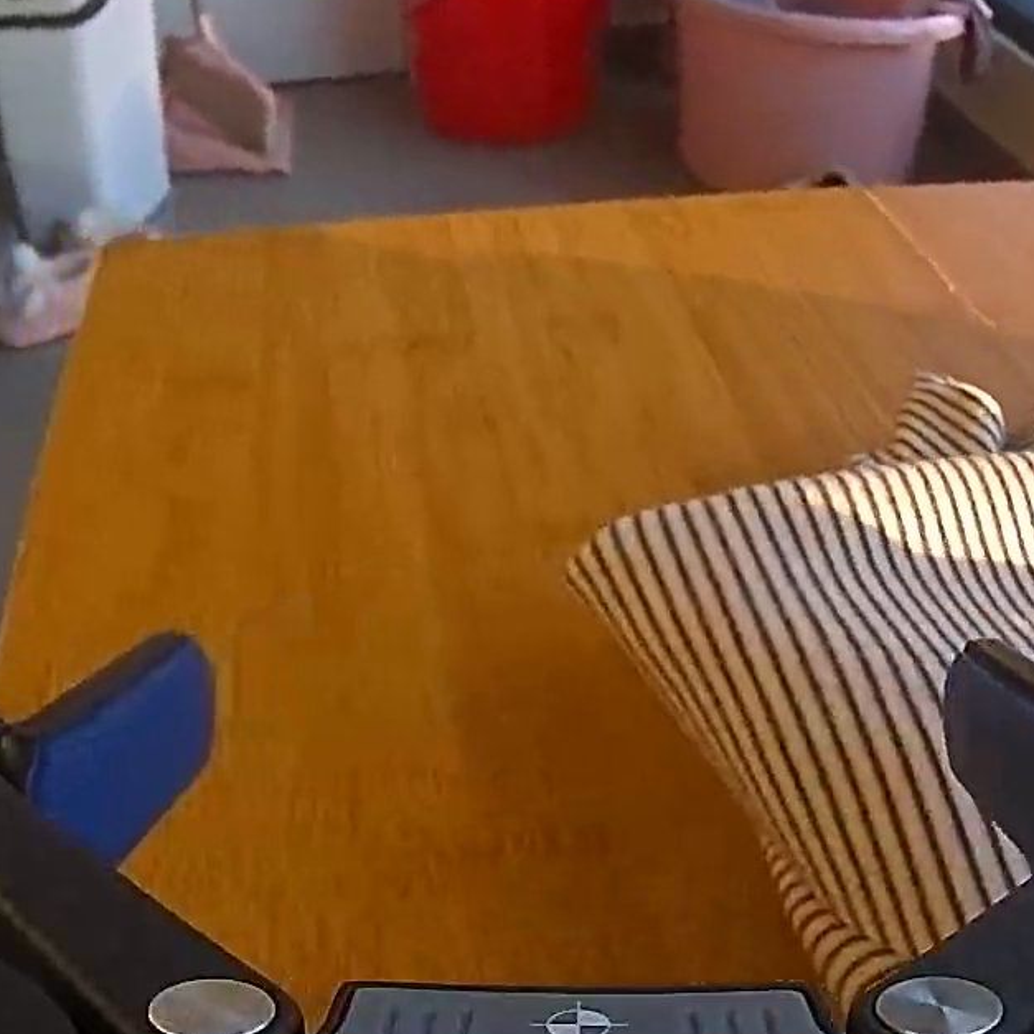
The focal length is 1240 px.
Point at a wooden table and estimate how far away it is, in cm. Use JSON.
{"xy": [403, 454], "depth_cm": 29.5}
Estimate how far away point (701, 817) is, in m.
0.205
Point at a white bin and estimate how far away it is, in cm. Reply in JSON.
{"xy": [73, 56], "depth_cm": 131.7}
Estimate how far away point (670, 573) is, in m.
0.201
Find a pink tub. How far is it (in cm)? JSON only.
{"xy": [800, 56], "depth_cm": 145.1}
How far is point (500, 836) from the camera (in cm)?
20.1
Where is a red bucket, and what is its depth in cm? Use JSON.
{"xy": [510, 17], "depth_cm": 162.6}
